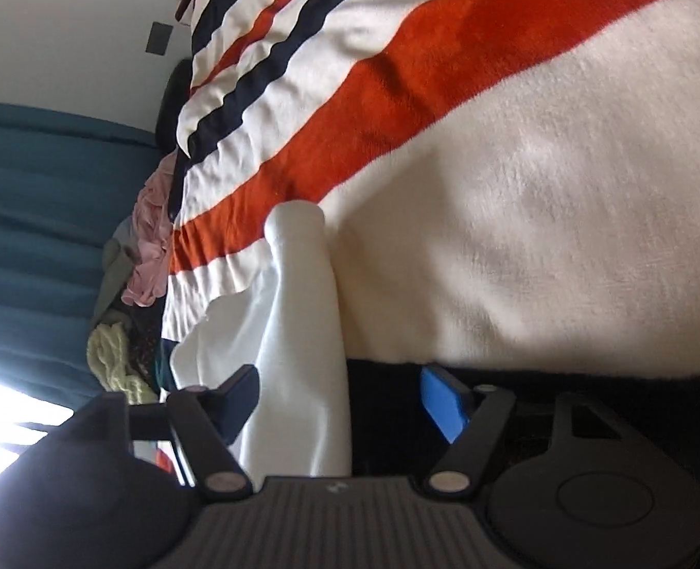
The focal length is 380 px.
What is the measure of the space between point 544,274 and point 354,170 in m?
0.144

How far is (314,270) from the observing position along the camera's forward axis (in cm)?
19.2

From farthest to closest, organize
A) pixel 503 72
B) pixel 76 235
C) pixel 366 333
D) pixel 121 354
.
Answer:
pixel 76 235 > pixel 121 354 > pixel 366 333 > pixel 503 72

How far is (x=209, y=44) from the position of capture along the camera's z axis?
726 mm

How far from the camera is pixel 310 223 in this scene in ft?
0.645

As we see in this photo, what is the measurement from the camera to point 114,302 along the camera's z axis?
1.362m

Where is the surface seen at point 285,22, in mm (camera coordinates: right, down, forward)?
(-87, -366, 440)

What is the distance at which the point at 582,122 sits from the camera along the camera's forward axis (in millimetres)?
101

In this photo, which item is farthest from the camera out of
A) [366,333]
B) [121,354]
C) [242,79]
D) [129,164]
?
[129,164]

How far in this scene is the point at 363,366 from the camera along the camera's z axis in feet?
0.629

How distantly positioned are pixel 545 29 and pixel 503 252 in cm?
9.2

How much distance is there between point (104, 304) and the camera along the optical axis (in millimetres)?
1365

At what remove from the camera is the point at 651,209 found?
8.1cm

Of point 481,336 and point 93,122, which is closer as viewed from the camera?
point 481,336

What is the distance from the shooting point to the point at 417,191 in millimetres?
175

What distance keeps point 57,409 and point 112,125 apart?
1.519 meters

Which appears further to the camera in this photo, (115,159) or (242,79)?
(115,159)

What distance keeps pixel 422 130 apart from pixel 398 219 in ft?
0.152

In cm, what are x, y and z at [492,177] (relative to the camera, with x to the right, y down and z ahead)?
(5.5, -4.1, 13.6)

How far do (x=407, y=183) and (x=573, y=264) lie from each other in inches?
3.85

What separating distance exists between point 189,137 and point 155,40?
39.08 inches

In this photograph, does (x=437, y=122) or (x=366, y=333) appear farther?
(x=366, y=333)

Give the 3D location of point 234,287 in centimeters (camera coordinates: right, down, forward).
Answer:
(-12.8, 0.3, 41.4)
